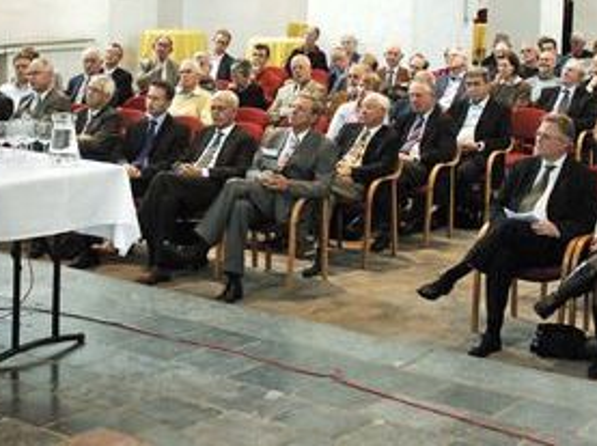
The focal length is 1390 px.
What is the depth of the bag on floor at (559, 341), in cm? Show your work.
Edges: (531, 340), (587, 343)
Physical size: about 25.3 cm
Size in pixels = sqrt((587 - 531)^2 + (343 - 340)^2) = 56 px
Distance = focal length * physical size / size in pixels = 1390 * 25.3 / 56 = 628.0 cm
